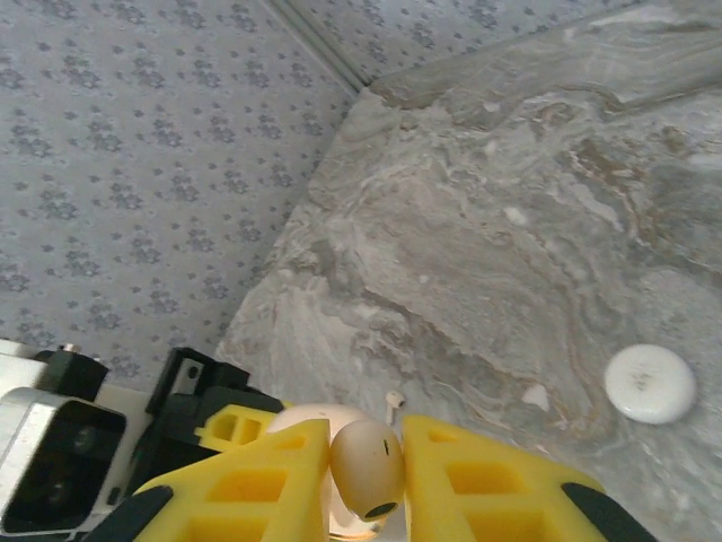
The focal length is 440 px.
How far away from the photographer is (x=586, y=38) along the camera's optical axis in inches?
18.88

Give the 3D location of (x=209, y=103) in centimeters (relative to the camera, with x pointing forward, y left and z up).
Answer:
(69.8, 24.5, 26.6)

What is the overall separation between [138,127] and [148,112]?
0.027 m

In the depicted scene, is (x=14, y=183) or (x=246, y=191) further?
(x=246, y=191)

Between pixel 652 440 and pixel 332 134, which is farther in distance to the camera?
pixel 332 134

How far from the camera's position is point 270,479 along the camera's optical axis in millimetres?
72

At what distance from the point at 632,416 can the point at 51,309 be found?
2.287 ft

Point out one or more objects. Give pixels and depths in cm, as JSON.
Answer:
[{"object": "earbud", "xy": [367, 469], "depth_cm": 8.6}]

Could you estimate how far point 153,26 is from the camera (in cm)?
63.4

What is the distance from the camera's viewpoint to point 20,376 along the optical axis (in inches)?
6.74

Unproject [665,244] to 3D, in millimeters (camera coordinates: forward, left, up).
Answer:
(322, -223, 19)

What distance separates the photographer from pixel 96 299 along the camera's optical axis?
644 millimetres

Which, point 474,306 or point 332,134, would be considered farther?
point 332,134

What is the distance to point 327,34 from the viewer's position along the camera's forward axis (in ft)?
2.539

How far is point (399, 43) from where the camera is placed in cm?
70.7

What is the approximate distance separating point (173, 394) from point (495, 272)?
0.996ft

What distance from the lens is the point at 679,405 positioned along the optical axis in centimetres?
26.0

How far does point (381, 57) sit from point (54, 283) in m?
0.623
